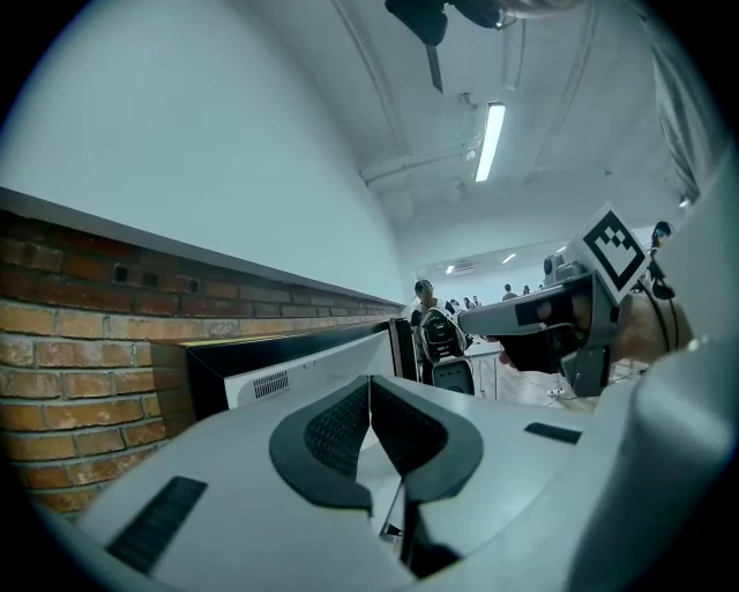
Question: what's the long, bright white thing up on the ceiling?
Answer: it's a ceiling light.

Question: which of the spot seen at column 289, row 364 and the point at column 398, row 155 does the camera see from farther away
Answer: The point at column 398, row 155 lies farther out.

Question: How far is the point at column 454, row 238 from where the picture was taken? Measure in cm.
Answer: Roughly 304 centimeters from the viewpoint.

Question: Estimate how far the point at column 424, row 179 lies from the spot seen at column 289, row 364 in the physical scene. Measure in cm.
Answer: About 286 centimeters.

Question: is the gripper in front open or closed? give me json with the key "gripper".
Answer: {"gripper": "closed"}

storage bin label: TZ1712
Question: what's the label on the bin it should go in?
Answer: TZ1712

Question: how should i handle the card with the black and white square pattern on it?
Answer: hold it by the edges and avoid bending or smudging it, so the pattern stays readable.

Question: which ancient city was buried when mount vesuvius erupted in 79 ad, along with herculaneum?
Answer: pompeii

